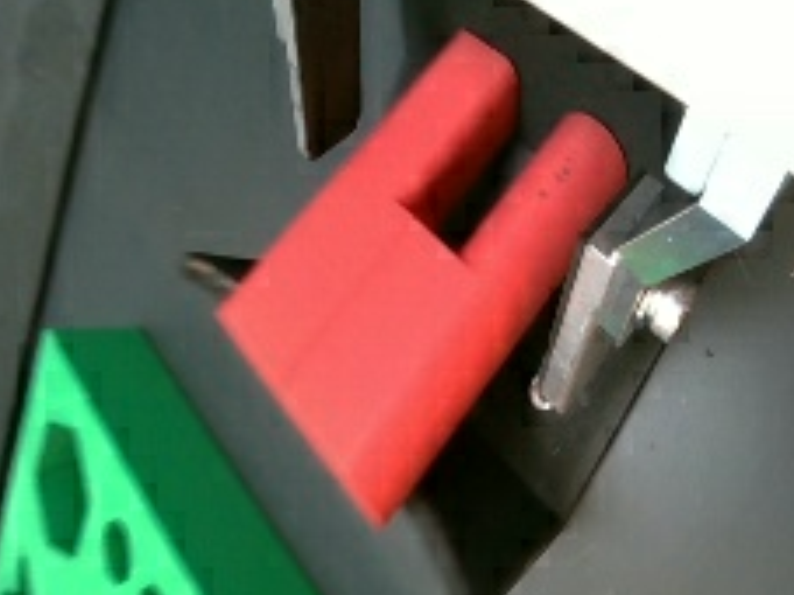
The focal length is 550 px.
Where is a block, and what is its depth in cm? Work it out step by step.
Location: (376, 337)
Edge pixels: (298, 424), (517, 116)
Span in the image = √((517 − 298)² + (424 − 116)²) = 378 px
True span ≈ 10.1 cm
Distance = focal length × true span ÷ span in the image = 550 × 10.1 ÷ 378 = 14.7 cm
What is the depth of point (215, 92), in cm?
27.5
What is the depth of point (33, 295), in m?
0.366
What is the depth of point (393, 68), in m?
0.218
